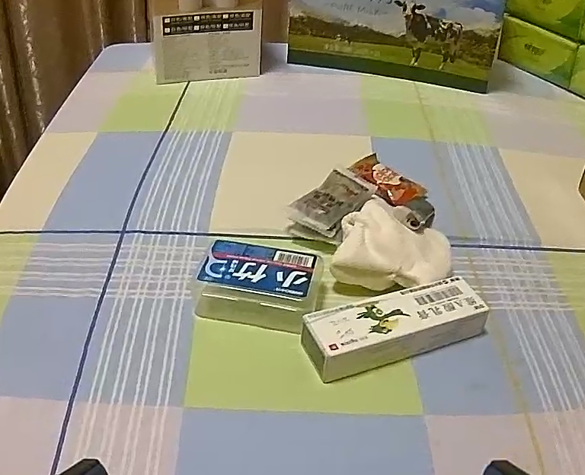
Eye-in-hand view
Pixel column 206, row 11 lies at roughly 66.0 cm from the camera.
The depth of pixel column 172, row 219 is 48.9 cm.
Between pixel column 39, row 65 and pixel column 112, row 409, the lens is nearest to pixel column 112, row 409.
The distance between the camera and pixel column 164, row 365 comes out to 36.5 cm.
In the depth comparison of pixel column 193, row 334 and pixel column 532, row 177, the closer one is pixel column 193, row 334.
The real-world distance between pixel column 39, row 65 and pixel column 172, row 219 is approximately 139.5 cm.
